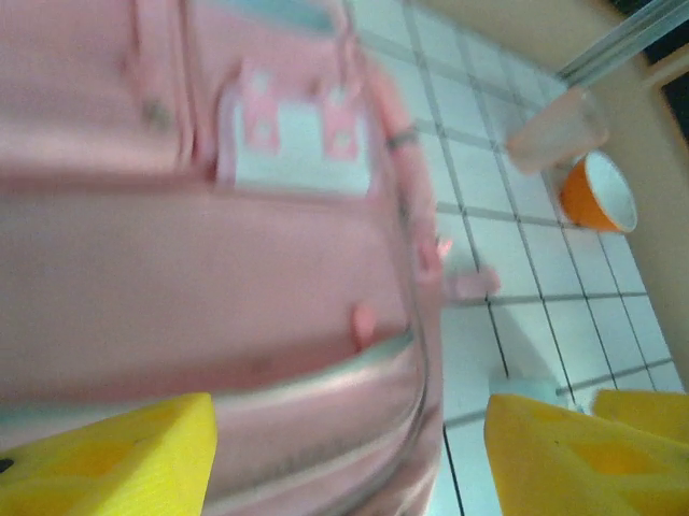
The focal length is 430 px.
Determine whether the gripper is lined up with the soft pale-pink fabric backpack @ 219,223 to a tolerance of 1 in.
no

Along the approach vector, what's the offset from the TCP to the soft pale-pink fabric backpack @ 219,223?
0.14 m

